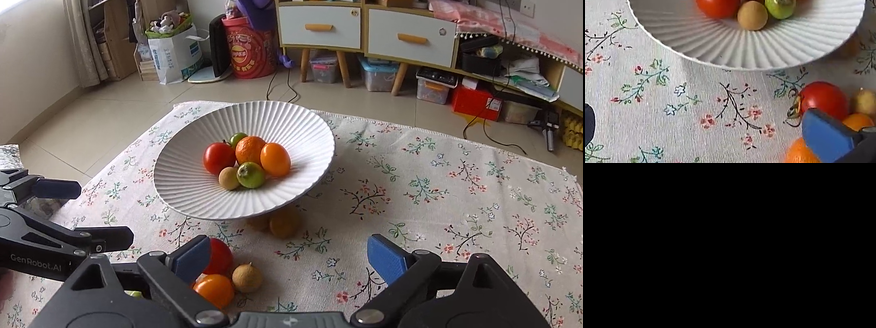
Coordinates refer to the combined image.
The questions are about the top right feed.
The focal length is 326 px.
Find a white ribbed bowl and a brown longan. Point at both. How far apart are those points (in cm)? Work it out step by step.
White ribbed bowl: at (665, 15), depth ≈ 26.3 cm
Brown longan: at (752, 15), depth ≈ 26.4 cm
Gap in the image plane ≈ 7.1 cm
Depth gap = 26.4 − 26.3 = 0.1 cm
Total distance = √(gap in the image plane² + depth gap²) = √(7.1² + 0.1²) = 7.1 cm
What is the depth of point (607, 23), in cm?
30.1
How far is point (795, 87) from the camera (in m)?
0.25
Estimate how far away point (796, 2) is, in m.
0.29
